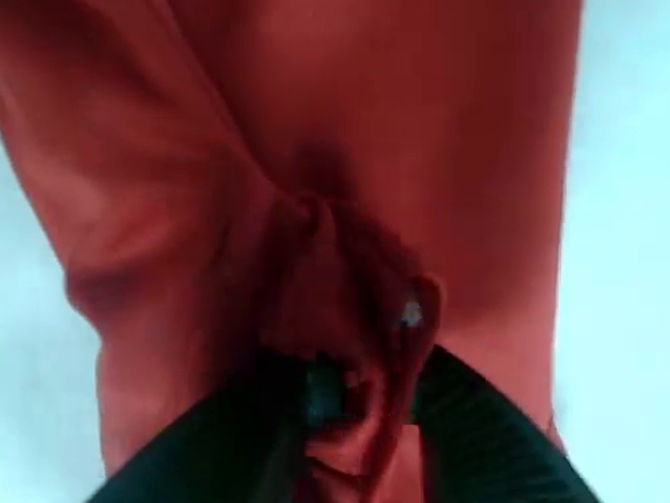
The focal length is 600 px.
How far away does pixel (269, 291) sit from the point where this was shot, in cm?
12.2cm.
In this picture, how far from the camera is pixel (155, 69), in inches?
4.1in.
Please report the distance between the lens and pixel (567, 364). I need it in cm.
15.0cm.
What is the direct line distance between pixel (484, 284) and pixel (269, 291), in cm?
4.6cm.
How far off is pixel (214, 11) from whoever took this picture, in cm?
10.5cm.
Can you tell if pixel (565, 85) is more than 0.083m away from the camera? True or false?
True.
